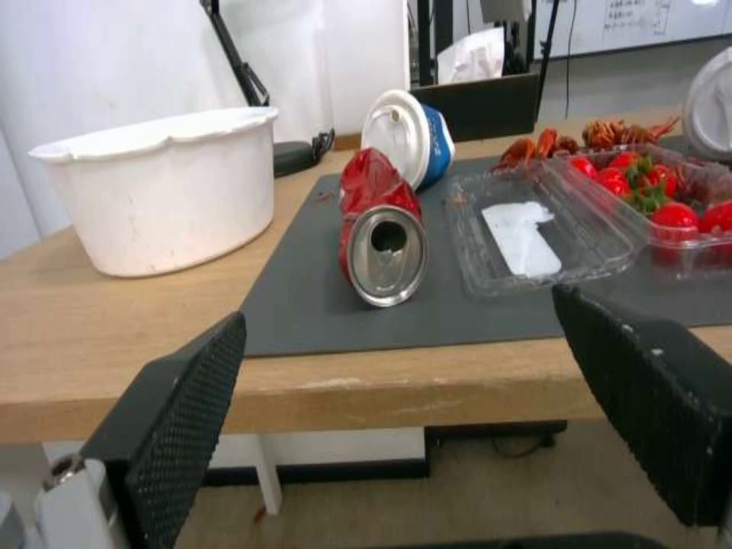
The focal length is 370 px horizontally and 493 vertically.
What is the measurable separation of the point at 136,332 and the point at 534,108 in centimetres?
66.9

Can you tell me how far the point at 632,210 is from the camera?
247 millimetres

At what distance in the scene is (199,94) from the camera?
78.5 centimetres

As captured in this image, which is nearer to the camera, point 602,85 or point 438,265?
point 438,265

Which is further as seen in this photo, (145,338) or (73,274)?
(73,274)

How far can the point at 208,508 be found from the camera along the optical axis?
1.084 metres

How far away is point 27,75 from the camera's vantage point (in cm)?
78.4

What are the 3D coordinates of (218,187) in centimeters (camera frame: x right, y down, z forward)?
(-13.4, -6.3, 34.2)

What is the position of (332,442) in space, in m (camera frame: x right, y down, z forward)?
(-0.089, 0.358, 1.075)

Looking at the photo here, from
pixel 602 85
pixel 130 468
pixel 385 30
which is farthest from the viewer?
pixel 602 85

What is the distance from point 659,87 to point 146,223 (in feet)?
10.461

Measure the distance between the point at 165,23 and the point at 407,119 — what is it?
0.622 metres

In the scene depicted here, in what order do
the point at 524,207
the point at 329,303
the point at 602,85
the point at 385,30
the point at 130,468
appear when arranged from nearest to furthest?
the point at 130,468 < the point at 329,303 < the point at 524,207 < the point at 385,30 < the point at 602,85

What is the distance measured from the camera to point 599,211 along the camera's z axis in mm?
276

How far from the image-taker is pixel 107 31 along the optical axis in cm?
75.2

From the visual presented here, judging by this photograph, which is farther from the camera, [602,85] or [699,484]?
[602,85]

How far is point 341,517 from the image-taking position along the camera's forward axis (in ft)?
3.333

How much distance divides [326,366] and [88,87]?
0.873 meters

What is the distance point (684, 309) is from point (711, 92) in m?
0.301

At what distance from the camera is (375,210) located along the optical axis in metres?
0.232

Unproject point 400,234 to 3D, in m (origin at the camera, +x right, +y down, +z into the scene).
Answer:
(0.024, -0.022, 0.245)

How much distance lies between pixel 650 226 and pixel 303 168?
20.48 inches

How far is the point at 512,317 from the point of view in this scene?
229mm
